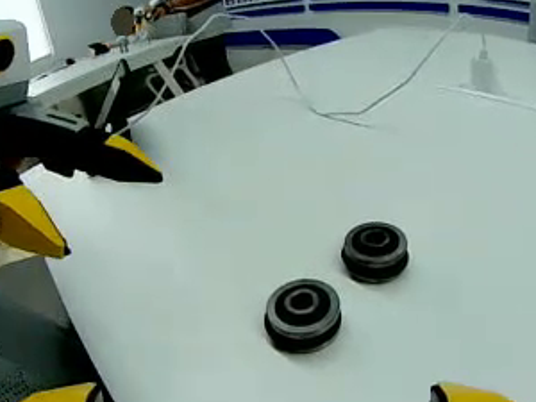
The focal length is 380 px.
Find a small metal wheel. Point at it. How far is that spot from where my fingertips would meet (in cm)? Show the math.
Where the fingertips would meet: pixel (277, 386), depth ≈ 12.5 cm
Small metal wheel: pixel (304, 317), depth ≈ 19.9 cm
Forward = object depth - fingertip depth = 19.9 - 12.5 = 7.4 cm
Right of the fingertips ≈ 1.7 cm
Down from the fingertips ≈ -0.6 cm
Total distance = sqrt(forward^2 + right^2 + down^2) = sqrt(7.4^2 + 1.7^2 + (-0.6)^2) = 7.6 cm
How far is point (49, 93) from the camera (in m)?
1.663
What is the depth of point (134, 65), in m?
2.003
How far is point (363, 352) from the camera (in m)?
0.195
